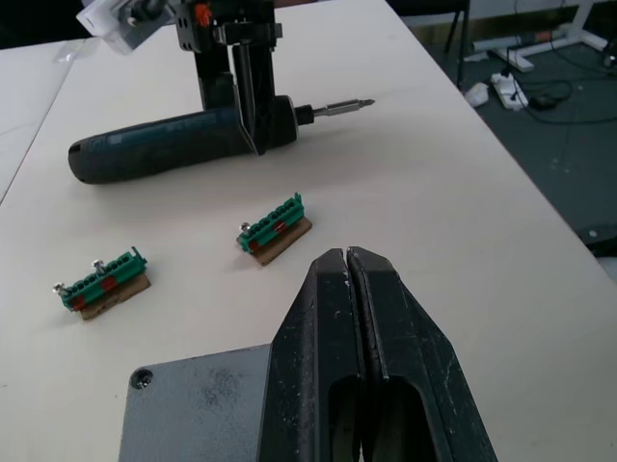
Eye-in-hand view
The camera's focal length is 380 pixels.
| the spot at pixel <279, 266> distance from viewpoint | 23.9 centimeters |
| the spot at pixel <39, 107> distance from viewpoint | 42.9 centimeters |
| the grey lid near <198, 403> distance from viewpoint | 12.7 centimeters |
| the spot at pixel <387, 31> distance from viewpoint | 45.0 centimeters |
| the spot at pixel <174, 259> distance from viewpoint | 25.1 centimeters |
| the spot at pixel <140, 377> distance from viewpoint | 13.3 centimeters |
